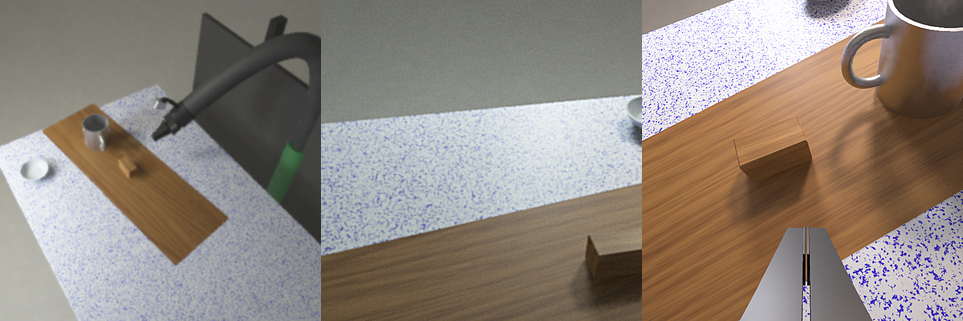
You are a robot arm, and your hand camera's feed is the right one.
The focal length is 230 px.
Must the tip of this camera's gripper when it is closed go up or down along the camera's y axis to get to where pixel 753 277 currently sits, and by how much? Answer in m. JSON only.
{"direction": "down", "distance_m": 0.054}

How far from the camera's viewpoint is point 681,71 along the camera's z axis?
317 mm

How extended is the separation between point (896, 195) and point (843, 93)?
0.122 meters

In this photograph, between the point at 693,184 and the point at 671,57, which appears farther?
the point at 671,57

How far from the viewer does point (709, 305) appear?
0.569ft

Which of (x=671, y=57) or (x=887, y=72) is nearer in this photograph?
(x=887, y=72)

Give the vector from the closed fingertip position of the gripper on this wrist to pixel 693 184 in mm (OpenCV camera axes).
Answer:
(-111, -14, 122)

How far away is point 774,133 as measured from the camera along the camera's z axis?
19.6 centimetres

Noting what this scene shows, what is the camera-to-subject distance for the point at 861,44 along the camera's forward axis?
0.578 ft

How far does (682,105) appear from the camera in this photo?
28.4cm

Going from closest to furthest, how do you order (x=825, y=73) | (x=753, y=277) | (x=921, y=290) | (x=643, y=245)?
(x=921, y=290) → (x=753, y=277) → (x=643, y=245) → (x=825, y=73)

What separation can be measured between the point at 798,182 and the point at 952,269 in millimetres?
131

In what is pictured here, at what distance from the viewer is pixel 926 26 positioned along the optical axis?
146mm

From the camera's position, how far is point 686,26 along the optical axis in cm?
37.0

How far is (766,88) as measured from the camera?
10.68 inches

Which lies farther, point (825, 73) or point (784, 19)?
point (784, 19)

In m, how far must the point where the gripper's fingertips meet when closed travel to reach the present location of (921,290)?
0.107

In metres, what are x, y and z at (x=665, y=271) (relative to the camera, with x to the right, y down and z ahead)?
(-0.116, 0.094, 0.191)

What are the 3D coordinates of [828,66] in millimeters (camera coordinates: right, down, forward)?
(30, -112, 269)

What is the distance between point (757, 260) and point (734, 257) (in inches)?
0.80

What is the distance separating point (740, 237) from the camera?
0.193 meters

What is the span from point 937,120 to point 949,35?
3.41 inches

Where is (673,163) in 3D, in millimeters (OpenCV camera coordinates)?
(-138, 3, 243)

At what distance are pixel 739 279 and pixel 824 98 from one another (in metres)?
0.191

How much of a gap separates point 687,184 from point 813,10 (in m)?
0.292

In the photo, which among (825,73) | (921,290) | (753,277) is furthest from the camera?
(825,73)

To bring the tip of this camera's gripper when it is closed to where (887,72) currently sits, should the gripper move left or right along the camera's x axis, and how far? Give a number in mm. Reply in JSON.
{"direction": "right", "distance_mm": 72}
